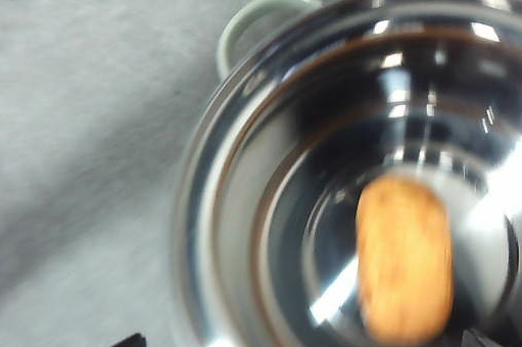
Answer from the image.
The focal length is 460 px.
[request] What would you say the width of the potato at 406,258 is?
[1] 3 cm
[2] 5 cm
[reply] 2
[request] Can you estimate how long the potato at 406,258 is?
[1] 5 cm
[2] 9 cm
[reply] 2
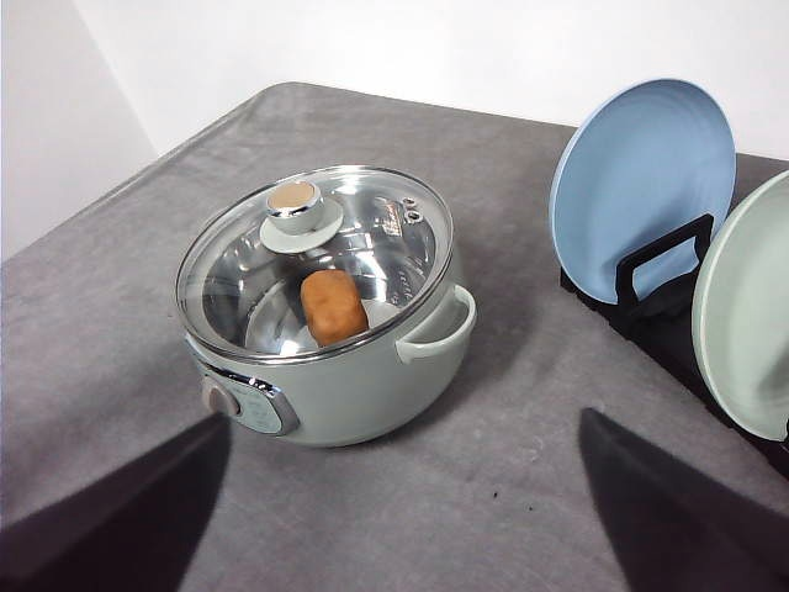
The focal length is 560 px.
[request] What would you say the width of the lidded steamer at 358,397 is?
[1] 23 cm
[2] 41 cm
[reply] 1
